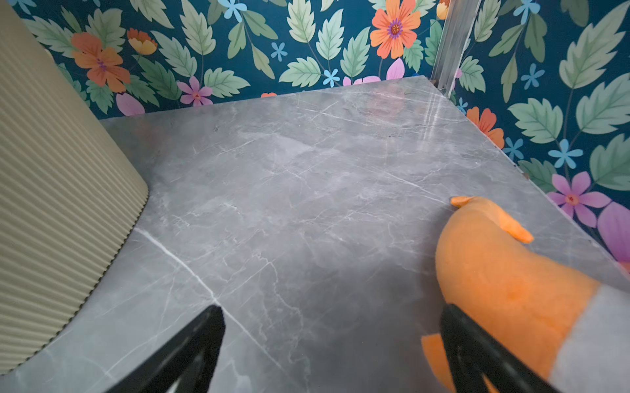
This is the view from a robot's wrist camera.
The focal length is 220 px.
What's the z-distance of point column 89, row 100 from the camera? approx. 39.2 centimeters
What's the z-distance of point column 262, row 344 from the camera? approx. 15.9 centimeters
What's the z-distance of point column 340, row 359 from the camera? approx. 15.0 centimeters
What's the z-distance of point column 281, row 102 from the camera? approx. 39.1 centimeters
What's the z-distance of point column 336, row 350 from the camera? approx. 15.3 centimeters
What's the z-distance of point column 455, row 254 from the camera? approx. 14.2 centimeters
